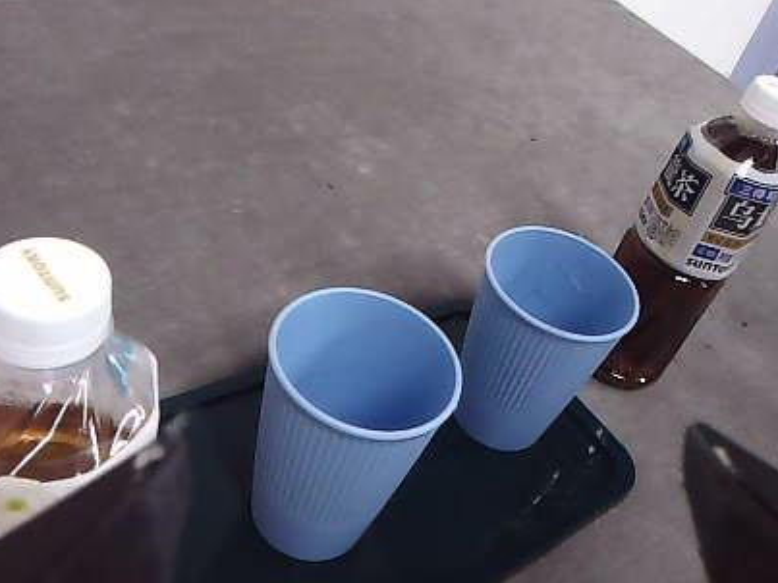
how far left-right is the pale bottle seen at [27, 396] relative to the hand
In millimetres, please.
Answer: left: 103 mm
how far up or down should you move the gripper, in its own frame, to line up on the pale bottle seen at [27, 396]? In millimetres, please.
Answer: down: 41 mm
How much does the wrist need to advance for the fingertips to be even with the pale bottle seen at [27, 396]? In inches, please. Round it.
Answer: 3 in
